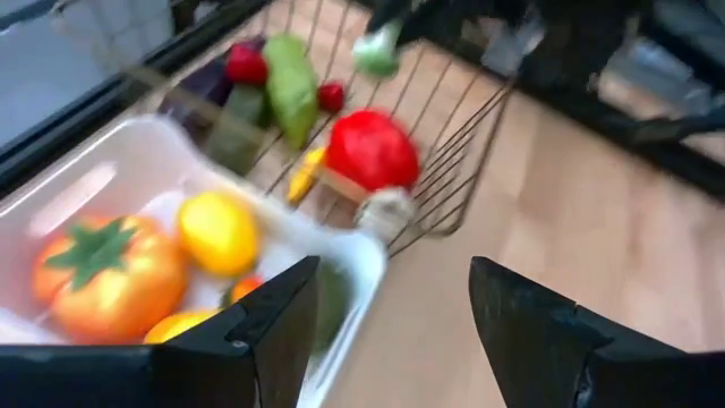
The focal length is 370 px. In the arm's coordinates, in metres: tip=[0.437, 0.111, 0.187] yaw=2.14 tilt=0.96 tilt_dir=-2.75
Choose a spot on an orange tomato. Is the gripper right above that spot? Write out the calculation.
Orange tomato: pixel (109, 270)
Spot straight below the gripper: (330, 356)
Gap right in the picture ≈ -0.128 m
Gap up in the picture ≈ 0.038 m
Picture right, in the arm's axes = (cos(yaw), sin(yaw)) = (cos(2.14), sin(2.14)) = (-0.539, 0.842)
Picture up, in the arm's axes = (-sin(yaw), cos(yaw)) = (-0.842, -0.539)
Move = gap right × picture right + gap up × picture up = -0.128 × (-0.539, 0.842) + 0.038 × (-0.842, -0.539) = (0.037, -0.128) m
Target = tip + move = (0.437, 0.111) + (0.037, -0.128) = (0.474, -0.017) m
Length of the move = √(0.037² + (-0.128)²) = 0.133 m
Lined up (within 0.02 m)? 0.133 ≥ 0.02, so no
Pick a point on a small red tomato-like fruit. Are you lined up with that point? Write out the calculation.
Small red tomato-like fruit: pixel (245, 62)
Spot straight below the gripper: (330, 356)
Gap right in the picture ≈ -0.092 m
Gap up in the picture ≈ 0.249 m
Picture right, in the arm's axes = (cos(yaw), sin(yaw)) = (cos(2.14), sin(2.14)) = (-0.539, 0.842)
Picture up, in the arm's axes = (-sin(yaw), cos(yaw)) = (-0.842, -0.539)
Move = gap right × picture right + gap up × picture up = -0.092 × (-0.539, 0.842) + 0.249 × (-0.842, -0.539) = (-0.160, -0.212) m
Target = tip + move = (0.437, 0.111) + (-0.160, -0.212) = (0.277, -0.101) m
Length of the move = √((-0.160)² + (-0.212)²) = 0.266 m
Lined up (within 0.02 m)? 0.266 ≥ 0.02, so no
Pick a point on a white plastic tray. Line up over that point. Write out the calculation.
White plastic tray: pixel (131, 173)
Spot straight below the gripper: (330, 356)
Gap right in the picture ≈ -0.146 m
Gap up in the picture ≈ 0.117 m
Picture right, in the arm's axes = (cos(yaw), sin(yaw)) = (cos(2.14), sin(2.14)) = (-0.539, 0.842)
Picture up, in the arm's axes = (-sin(yaw), cos(yaw)) = (-0.842, -0.539)
Move = gap right × picture right + gap up × picture up = -0.146 × (-0.539, 0.842) + 0.117 × (-0.842, -0.539) = (-0.020, -0.186) m
Target = tip + move = (0.437, 0.111) + (-0.020, -0.186) = (0.417, -0.075) m
Length of the move = √((-0.020)² + (-0.186)²) = 0.187 m
Already lined up (within 0.02 m)? 0.187 ≥ 0.02, so no
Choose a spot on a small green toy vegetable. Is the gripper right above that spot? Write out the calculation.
Small green toy vegetable: pixel (292, 78)
Spot straight below the gripper: (330, 356)
Gap right in the picture ≈ -0.048 m
Gap up in the picture ≈ 0.249 m
Picture right, in the arm's axes = (cos(yaw), sin(yaw)) = (cos(2.14), sin(2.14)) = (-0.539, 0.842)
Picture up, in the arm's axes = (-sin(yaw), cos(yaw)) = (-0.842, -0.539)
Move = gap right × picture right + gap up × picture up = -0.048 × (-0.539, 0.842) + 0.249 × (-0.842, -0.539) = (-0.184, -0.175) m
Target = tip + move = (0.437, 0.111) + (-0.184, -0.175) = (0.253, -0.064) m
Length of the move = √((-0.184)² + (-0.175)²) = 0.254 m
Lined up (within 0.02 m)? 0.254 ≥ 0.02, so no
